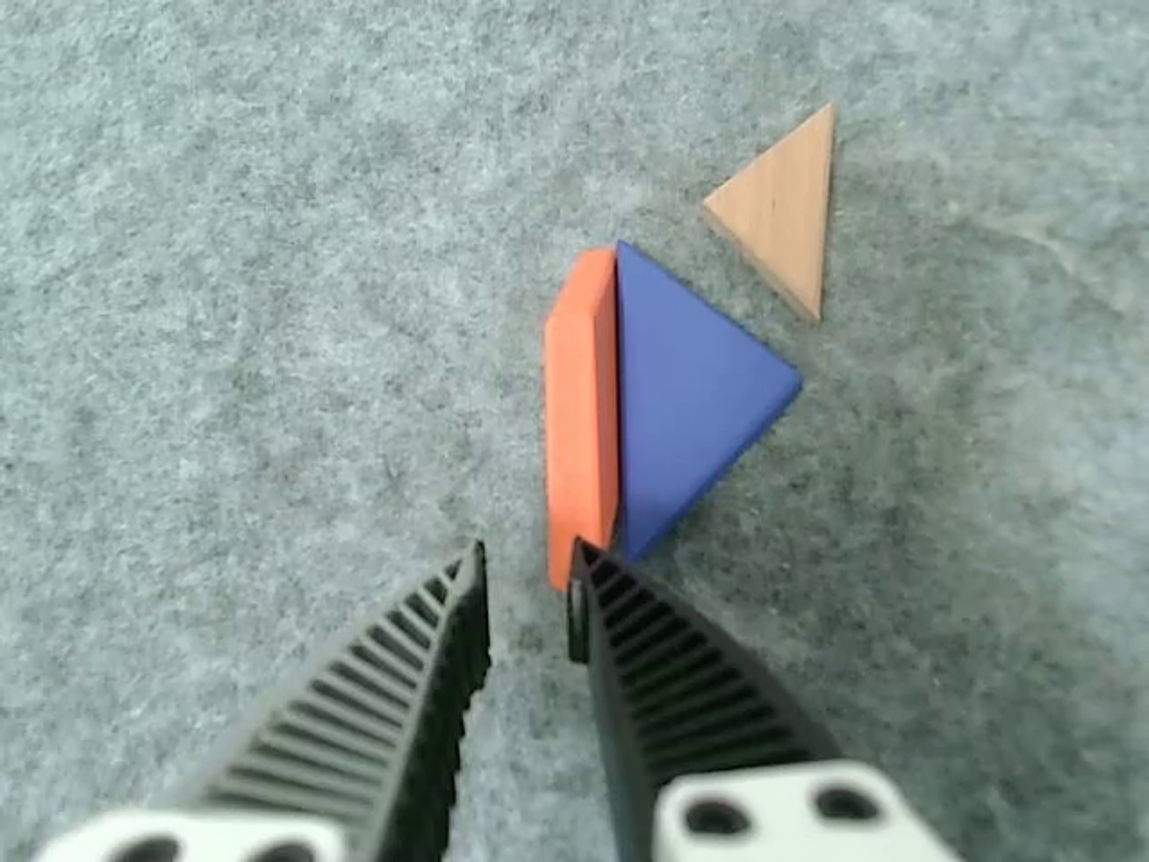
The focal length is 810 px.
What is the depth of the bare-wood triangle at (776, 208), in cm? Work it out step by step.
Real size ≈ 2.2 cm
Edges: (704, 203), (827, 212)
Size in the image = √((827 − 704)² + (212 − 203)²) = 123 px
Depth = focal length × real size / size in the image = 810 × 2.2 / 123 = 14.5 cm
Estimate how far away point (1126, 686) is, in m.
0.13
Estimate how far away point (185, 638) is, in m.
0.17
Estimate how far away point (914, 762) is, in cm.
13.6
